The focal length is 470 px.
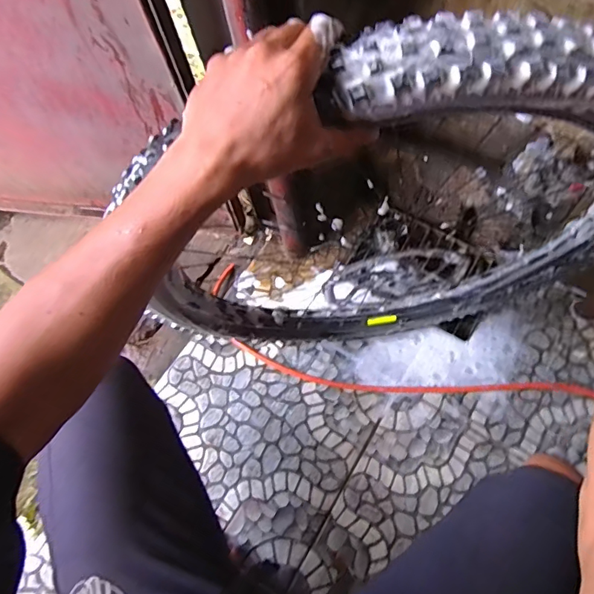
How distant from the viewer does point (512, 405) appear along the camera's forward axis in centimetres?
87.9

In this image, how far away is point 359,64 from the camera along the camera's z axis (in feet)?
1.040

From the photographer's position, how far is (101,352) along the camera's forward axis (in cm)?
34.6

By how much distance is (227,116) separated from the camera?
30.8 centimetres

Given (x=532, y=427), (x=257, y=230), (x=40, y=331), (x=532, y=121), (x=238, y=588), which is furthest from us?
(x=257, y=230)

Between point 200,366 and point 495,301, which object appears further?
point 200,366

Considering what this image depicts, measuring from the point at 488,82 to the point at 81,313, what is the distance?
0.319m

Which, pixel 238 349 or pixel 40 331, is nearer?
pixel 40 331

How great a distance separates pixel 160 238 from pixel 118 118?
0.508 m

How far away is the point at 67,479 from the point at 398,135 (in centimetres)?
79.0

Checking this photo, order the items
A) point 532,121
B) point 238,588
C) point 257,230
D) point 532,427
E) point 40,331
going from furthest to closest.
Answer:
1. point 257,230
2. point 532,427
3. point 532,121
4. point 238,588
5. point 40,331

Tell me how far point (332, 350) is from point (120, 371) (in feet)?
1.458

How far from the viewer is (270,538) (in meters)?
0.828

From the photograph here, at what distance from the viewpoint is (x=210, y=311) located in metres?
0.737

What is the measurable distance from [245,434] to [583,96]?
2.468 ft

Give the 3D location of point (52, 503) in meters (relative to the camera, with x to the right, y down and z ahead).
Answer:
(-0.264, 0.222, 0.546)

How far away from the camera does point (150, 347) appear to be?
0.999 metres

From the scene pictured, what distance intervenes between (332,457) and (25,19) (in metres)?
0.812

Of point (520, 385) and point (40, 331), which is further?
point (520, 385)

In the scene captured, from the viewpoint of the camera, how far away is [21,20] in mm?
606

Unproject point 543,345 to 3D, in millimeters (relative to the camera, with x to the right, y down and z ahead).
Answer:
(483, 94, 916)

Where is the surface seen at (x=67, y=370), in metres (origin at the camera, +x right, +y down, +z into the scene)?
(-0.155, 0.049, 0.334)

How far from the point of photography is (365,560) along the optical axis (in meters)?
0.807
